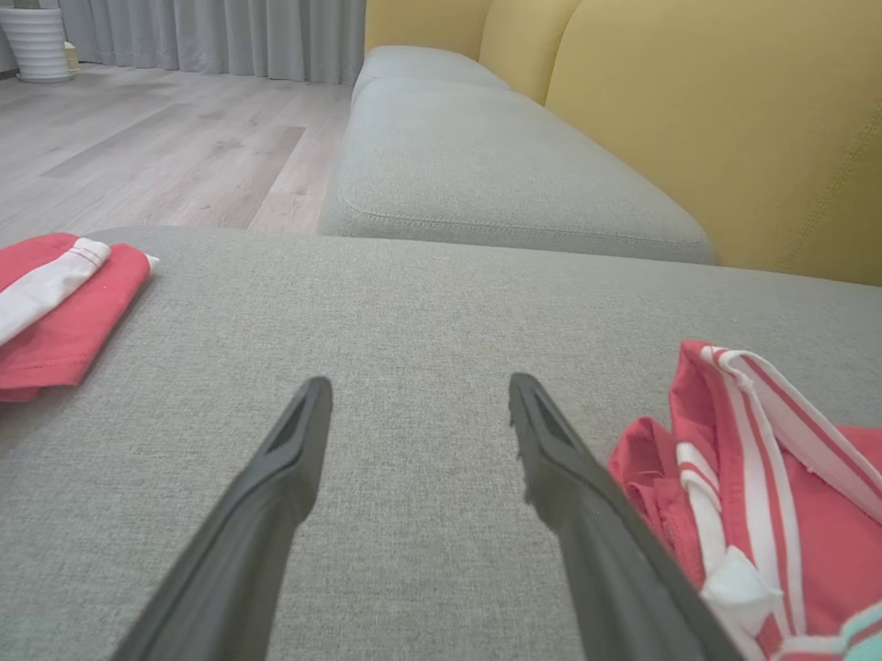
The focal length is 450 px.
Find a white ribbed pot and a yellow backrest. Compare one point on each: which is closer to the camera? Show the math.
White ribbed pot: pixel (35, 30), depth ≈ 235.1 cm
Yellow backrest: pixel (807, 113), depth ≈ 54.7 cm
Compare the depths: 54.7 < 235.1
Answer: yellow backrest
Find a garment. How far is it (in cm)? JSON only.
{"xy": [827, 524], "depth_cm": 16.9}
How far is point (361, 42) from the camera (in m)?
3.197
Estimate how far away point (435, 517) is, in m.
0.189
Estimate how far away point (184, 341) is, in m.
0.263
